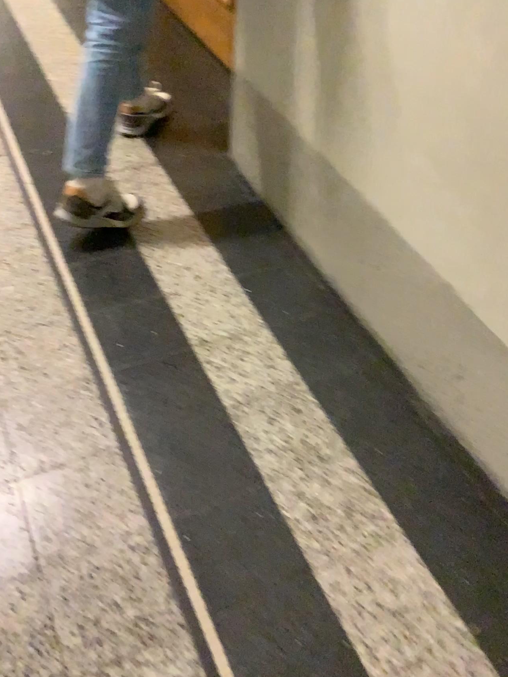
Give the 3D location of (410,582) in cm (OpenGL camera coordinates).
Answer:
(29, -45, -115)

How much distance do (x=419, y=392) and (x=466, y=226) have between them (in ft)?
1.48

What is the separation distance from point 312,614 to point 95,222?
116 cm

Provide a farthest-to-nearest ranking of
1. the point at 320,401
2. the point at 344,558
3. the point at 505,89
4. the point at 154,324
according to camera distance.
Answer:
the point at 154,324 > the point at 320,401 > the point at 344,558 > the point at 505,89

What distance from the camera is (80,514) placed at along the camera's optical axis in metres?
1.19

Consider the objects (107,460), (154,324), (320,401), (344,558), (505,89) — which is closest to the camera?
(505,89)

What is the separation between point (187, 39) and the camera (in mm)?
2677

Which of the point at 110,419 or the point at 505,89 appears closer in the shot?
the point at 505,89

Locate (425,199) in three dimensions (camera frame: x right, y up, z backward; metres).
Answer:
(0.35, 0.29, -1.29)

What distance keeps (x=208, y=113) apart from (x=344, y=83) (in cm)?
99

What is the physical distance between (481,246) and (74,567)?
3.07ft

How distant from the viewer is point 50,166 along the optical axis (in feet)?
6.67

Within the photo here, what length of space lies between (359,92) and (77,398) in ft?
3.04

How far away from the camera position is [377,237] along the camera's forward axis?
1.51 metres

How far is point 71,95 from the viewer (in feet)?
7.77

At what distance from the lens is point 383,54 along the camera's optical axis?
4.27 ft

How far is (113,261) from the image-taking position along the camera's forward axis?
5.65ft

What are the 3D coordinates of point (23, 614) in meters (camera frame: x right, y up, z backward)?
(-0.39, -0.46, -1.06)

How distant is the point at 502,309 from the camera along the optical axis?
1137 mm

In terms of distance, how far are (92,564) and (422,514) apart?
2.08 ft

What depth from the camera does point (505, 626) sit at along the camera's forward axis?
110 cm

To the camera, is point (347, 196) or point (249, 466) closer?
point (249, 466)

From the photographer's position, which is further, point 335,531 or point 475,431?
point 475,431
